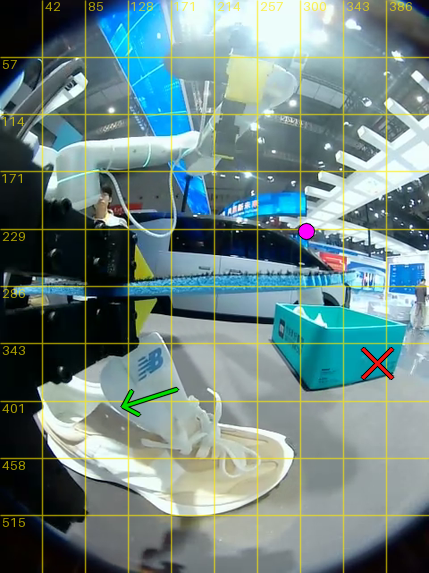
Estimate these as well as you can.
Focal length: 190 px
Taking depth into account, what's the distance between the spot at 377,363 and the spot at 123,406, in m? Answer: 0.51 metres
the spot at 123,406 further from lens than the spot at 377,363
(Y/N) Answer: N
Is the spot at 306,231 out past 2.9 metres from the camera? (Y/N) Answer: Y
